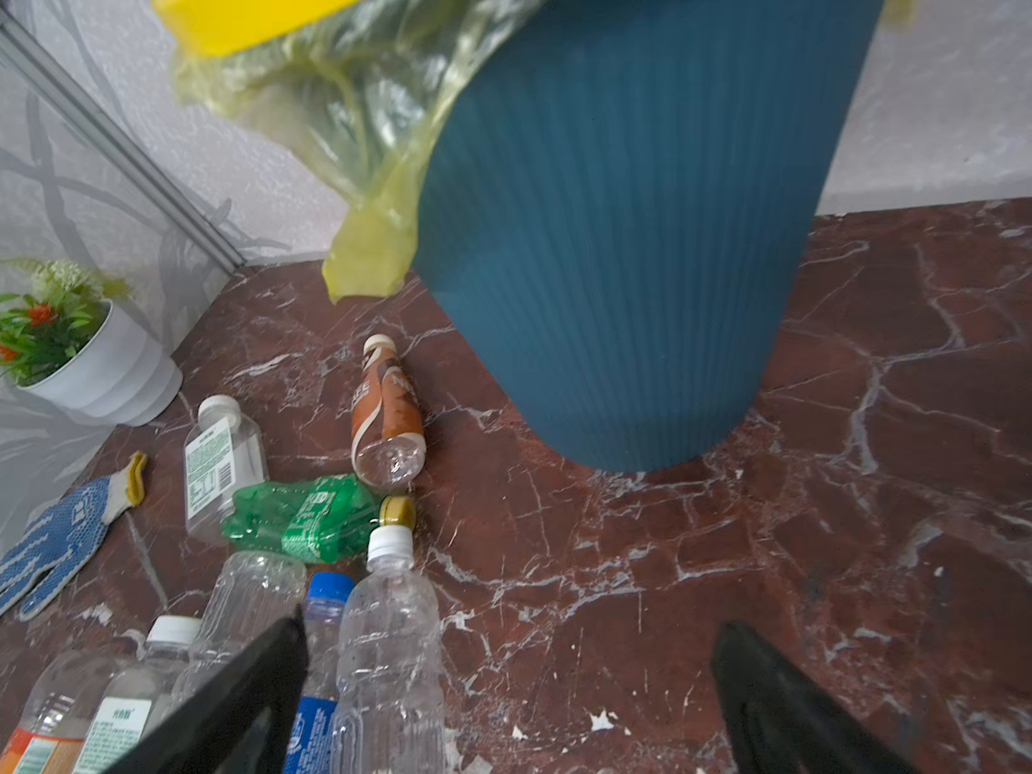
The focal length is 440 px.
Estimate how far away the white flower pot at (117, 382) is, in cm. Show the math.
Actual size: about 11.2 cm
Opposite edges: (77, 353), (143, 423)
Size in the image = sqrt((143 - 77)^2 + (423 - 353)^2) = 96 px
Depth = focal length * actual size / size in the image = 440 * 11.2 / 96 = 51.3 cm
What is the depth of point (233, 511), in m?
0.385
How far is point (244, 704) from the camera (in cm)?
7.3
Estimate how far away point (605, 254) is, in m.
0.154
